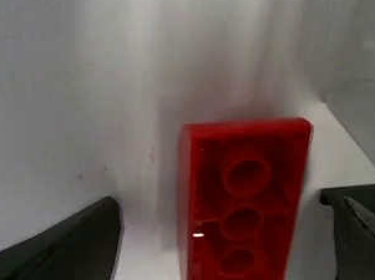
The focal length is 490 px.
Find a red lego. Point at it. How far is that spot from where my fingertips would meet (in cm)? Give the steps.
Where the fingertips would meet: at (224, 202), depth: about 14.9 cm
Red lego: at (242, 203), depth: about 13.4 cm
Forward = object depth - fingertip depth = 13.4 - 14.9 = -1.5 cm
Right of the fingertips: about 0.6 cm
Down from the fingertips: about -0.1 cm
Distance = sqrt(forward^2 + right^2 + down^2) = sqrt((-1.5)^2 + 0.6^2 + (-0.1)^2) = 1.6 cm
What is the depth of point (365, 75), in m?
0.147
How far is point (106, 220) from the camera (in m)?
0.135
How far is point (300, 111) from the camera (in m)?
0.149
